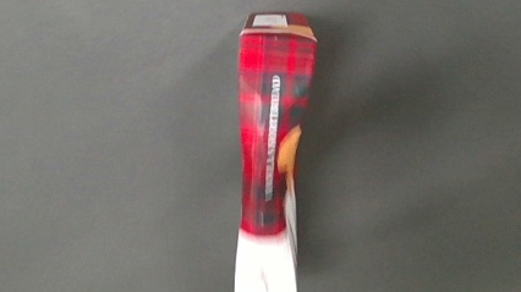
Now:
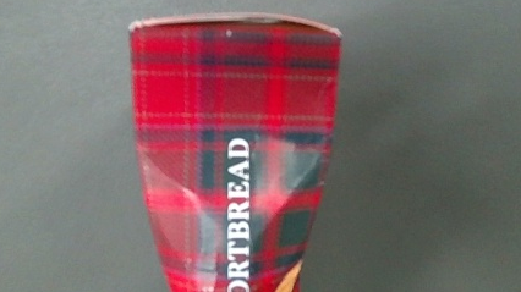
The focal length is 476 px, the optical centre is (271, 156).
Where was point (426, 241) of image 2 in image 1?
[394, 152]
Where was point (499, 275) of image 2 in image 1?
[445, 176]
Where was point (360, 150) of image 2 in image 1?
[350, 89]
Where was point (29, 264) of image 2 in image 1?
[122, 168]
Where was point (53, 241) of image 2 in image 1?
[138, 152]
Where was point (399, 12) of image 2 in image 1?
out of view
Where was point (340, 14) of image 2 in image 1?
out of view
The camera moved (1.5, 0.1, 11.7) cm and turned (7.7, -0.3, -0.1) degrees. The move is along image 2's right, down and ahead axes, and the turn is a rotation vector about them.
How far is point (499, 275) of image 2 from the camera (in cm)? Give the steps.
In image 1: (445, 176)
Lens distortion: small
Corrected for the turn = (445, 176) rotated by (-7.7, 0.3, 0.1) degrees = (450, 241)
Parallax in x = 450 − 499 = -49 px
Pixels from centre = 450 − 271 = 179 px
Depth = (focal length × move right − pixels from centre × move ahead) / parallax = (476 × 1.5 − 179 × 11.7) / (-49) = (714 − 2094.3) / (-49) = -1380.3 / (-49) = 28.2 cm
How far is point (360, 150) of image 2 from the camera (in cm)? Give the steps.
In image 1: (350, 89)
Lens distortion: small
Corrected for the turn = (350, 89) rotated by (-7.7, 0.3, 0.1) degrees = (352, 154)
Parallax in x = 352 − 360 = -8 px, too small to triangulate
Depth by eye ≈ 25.3 cm
